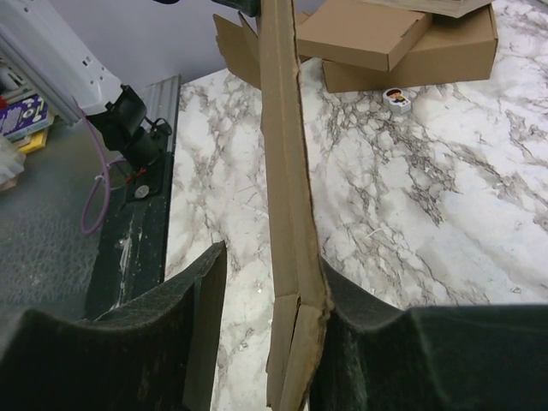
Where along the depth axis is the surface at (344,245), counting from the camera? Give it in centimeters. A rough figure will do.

43

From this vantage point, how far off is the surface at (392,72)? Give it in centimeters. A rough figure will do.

55

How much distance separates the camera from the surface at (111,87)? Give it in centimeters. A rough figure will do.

53

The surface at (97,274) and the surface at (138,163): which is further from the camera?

surface at (138,163)

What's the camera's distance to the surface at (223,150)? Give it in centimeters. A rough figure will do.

62

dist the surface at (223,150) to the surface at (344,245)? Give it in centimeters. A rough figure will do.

30

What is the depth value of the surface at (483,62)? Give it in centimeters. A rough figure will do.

51

